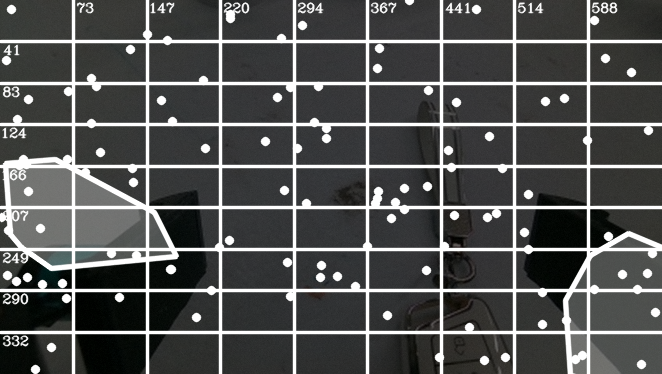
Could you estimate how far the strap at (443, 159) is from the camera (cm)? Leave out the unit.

18.0

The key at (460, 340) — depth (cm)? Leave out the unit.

12.5

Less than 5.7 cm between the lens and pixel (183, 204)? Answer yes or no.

No.

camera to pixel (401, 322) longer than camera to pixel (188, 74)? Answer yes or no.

No.

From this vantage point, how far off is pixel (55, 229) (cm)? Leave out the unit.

14.8

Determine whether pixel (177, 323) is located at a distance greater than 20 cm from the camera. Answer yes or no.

No.

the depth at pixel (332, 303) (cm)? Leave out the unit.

14.4

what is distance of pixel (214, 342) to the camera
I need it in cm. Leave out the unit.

13.0

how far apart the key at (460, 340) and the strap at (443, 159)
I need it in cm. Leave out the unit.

9.1

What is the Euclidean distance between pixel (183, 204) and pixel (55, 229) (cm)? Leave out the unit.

10.6

